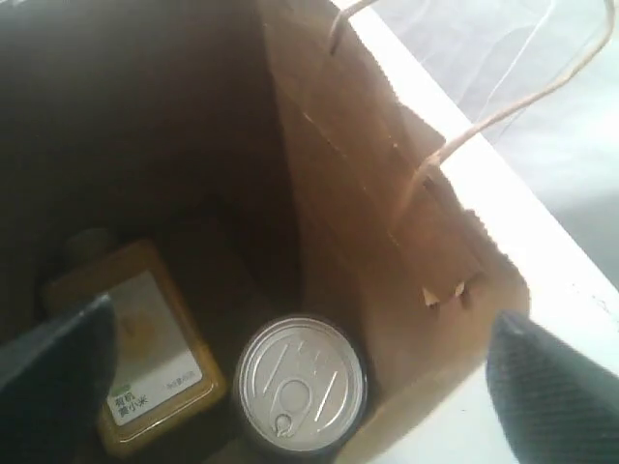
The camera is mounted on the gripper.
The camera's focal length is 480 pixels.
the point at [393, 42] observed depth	59.7 cm.
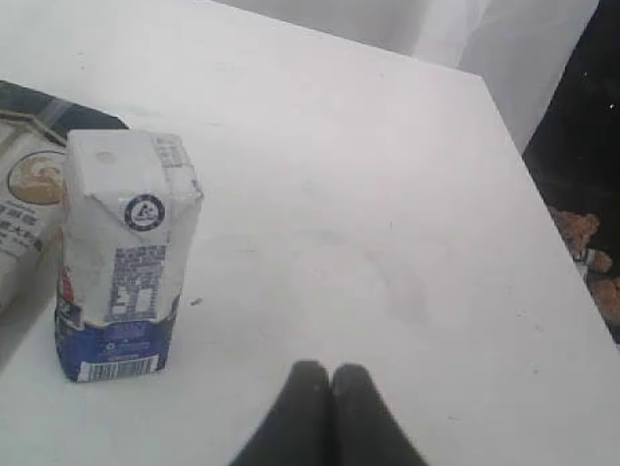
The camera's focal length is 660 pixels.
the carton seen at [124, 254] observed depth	25.0 cm.
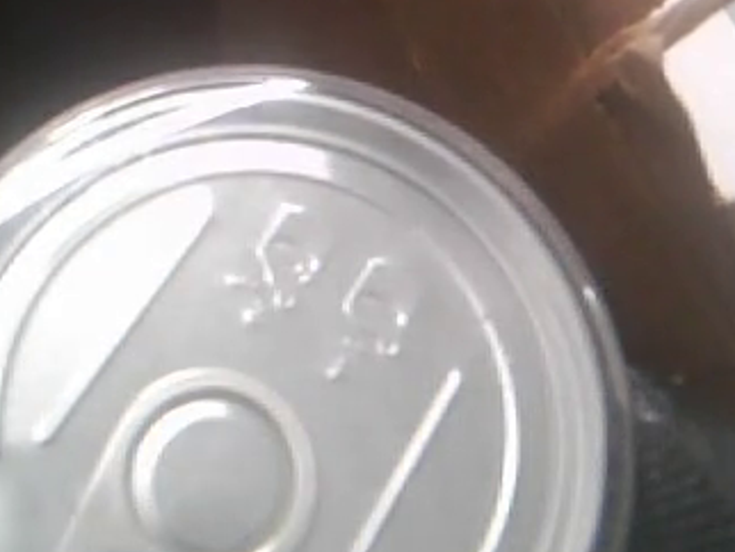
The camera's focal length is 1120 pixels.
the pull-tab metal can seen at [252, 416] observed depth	8.9 cm.
